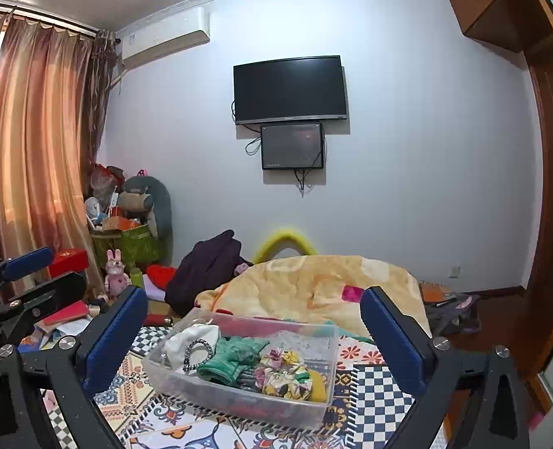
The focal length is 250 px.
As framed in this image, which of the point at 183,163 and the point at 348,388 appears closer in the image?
the point at 348,388

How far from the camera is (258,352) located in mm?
331

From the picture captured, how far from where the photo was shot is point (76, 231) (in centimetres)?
145.3

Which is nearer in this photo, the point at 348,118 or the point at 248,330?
the point at 248,330

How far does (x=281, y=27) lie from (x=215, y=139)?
0.98 metres

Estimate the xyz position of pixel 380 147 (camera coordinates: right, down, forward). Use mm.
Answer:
(673, -483, 1493)

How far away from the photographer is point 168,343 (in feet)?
1.07

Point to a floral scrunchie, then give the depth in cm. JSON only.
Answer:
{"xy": [280, 370], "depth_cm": 29.4}

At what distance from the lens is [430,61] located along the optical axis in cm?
126.3

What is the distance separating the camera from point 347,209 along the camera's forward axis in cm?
162.6

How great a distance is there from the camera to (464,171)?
138.7 cm

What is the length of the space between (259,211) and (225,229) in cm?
29.0

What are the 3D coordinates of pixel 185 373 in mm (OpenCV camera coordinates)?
(-122, 210, 297)

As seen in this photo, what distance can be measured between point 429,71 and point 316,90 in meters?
0.85

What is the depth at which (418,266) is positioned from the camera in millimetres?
1598

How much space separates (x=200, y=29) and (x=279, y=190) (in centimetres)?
135.3

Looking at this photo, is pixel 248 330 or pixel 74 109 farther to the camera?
pixel 74 109

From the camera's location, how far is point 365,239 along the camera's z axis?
163.9cm
